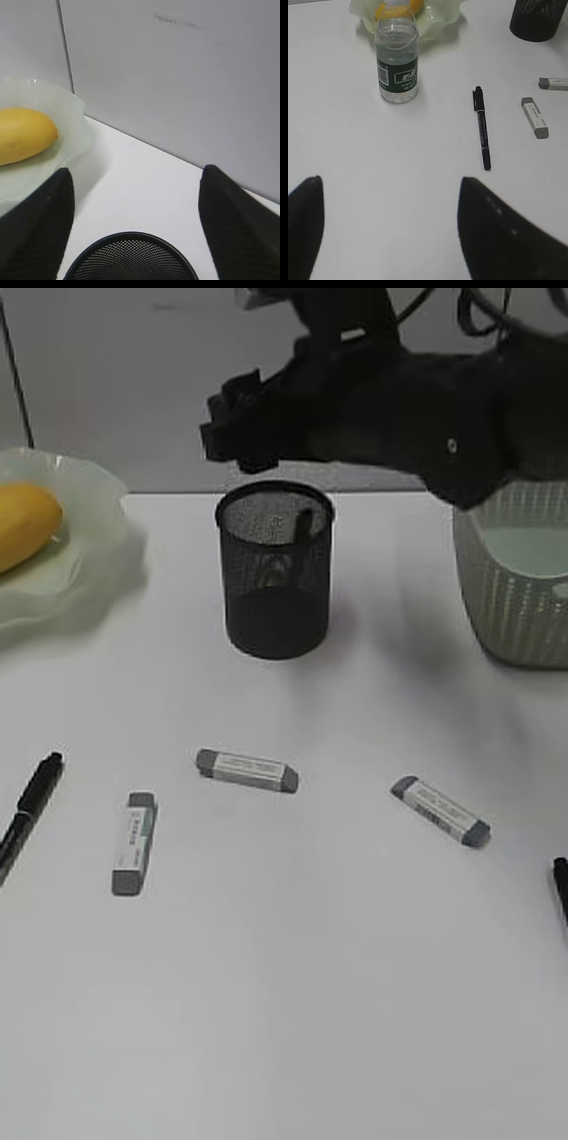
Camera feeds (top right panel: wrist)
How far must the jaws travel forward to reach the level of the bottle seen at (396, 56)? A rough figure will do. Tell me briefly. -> 31cm in the pointing direction.
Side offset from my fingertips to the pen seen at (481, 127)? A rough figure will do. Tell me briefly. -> 13cm to the right.
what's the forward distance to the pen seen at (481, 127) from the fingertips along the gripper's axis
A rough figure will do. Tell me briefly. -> Approx. 30cm.
